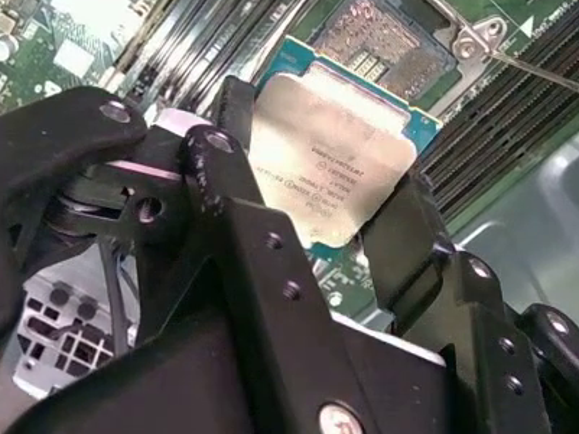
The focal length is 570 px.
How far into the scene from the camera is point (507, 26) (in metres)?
0.221

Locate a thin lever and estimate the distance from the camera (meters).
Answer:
[559, 78], 0.231 meters

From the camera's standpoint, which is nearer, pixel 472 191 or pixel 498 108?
pixel 498 108

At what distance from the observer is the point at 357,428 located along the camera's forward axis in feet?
0.211

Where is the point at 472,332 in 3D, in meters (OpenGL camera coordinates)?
(0.030, -0.019, -0.096)

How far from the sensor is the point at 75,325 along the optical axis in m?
0.317

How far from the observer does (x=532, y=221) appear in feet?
0.807

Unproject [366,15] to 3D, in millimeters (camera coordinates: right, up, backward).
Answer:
(29, 78, -215)

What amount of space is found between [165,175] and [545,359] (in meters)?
0.079

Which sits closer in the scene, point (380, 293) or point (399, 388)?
point (399, 388)

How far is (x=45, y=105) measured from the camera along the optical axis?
94 mm

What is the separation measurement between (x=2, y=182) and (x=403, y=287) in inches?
3.45

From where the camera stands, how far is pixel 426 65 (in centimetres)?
22.7

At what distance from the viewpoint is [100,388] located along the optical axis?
0.203 ft

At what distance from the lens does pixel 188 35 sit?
22.0 cm

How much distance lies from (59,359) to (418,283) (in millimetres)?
242

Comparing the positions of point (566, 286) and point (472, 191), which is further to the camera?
point (472, 191)

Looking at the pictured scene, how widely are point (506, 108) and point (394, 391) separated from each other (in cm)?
18.7
